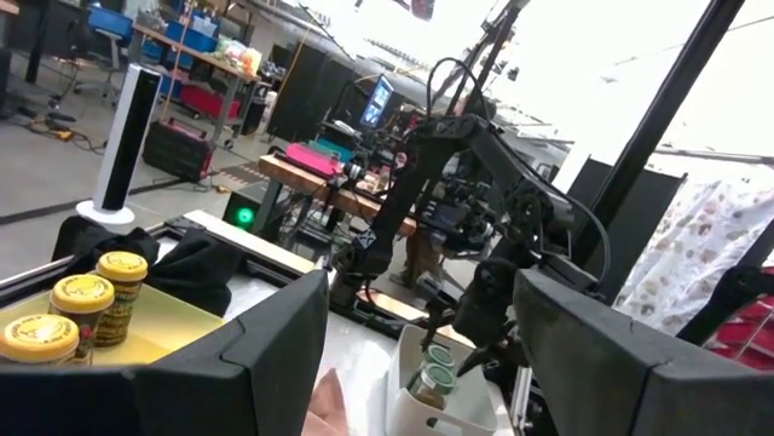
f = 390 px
- how to center the jaws on the yellow-lidded jar located at 81,292? left or right, up or down, how much
Answer in centimetres.
- 31.7 centimeters left and 14.2 centimeters down
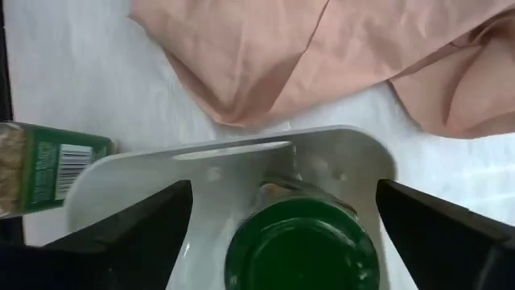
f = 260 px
- how to center the jaws on the green-lidded jar located at 47,154? left or right, up or down, how much
Answer in centimetres.
- 11.4 centimeters left and 0.8 centimeters up
